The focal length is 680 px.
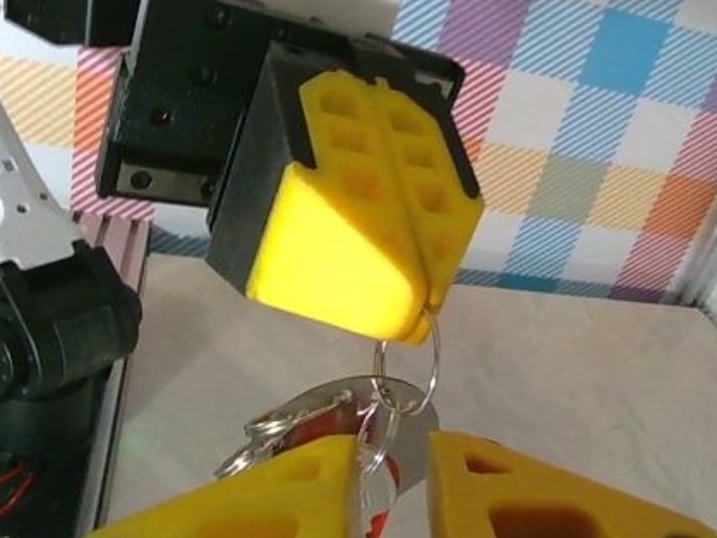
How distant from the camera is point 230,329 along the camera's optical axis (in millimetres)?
638

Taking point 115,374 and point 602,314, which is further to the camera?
point 602,314

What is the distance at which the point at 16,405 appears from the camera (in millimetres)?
421

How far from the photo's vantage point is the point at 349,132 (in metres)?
0.148

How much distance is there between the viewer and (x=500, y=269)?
34.61 inches

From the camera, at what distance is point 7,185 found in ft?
1.331

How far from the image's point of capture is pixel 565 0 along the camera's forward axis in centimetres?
68.7

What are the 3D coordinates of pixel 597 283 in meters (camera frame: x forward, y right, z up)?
(0.925, 0.332, -0.020)

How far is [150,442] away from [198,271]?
0.231 m

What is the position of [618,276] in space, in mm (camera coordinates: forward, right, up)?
(925, 361, -10)

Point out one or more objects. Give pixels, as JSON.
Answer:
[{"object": "thin silver keyring", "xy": [436, 364]}, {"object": "red tag", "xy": [379, 525]}]

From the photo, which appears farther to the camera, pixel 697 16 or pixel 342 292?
pixel 697 16

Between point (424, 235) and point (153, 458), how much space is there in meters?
0.415

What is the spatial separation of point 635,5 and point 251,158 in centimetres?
69.0

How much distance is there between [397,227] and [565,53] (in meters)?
0.666

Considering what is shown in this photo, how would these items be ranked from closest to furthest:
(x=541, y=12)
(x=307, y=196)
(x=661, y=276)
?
(x=307, y=196), (x=541, y=12), (x=661, y=276)

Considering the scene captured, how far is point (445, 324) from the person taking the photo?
727 mm

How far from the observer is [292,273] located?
0.461 feet
